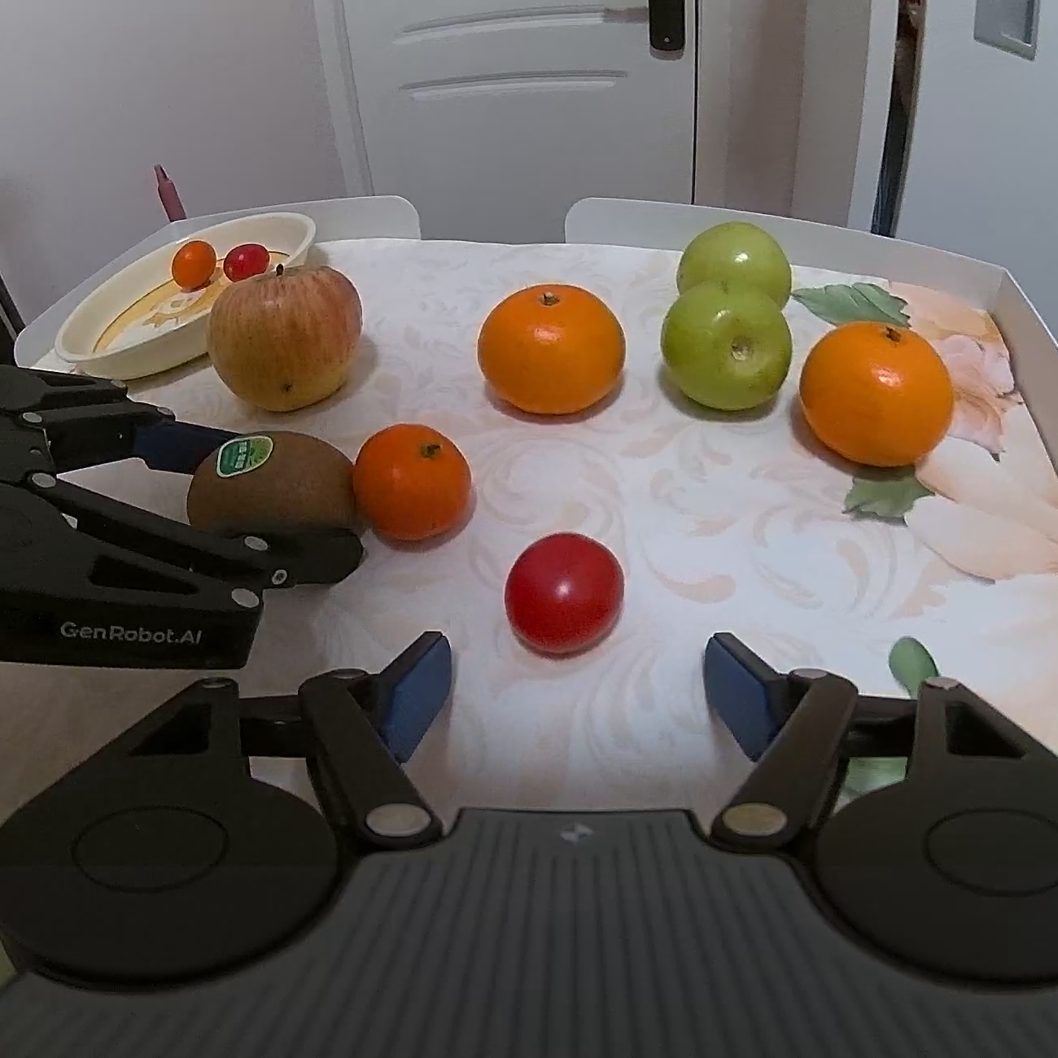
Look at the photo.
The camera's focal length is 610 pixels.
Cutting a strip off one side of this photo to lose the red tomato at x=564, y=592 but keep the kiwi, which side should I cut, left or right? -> right
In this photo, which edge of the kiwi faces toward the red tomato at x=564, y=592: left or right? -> right
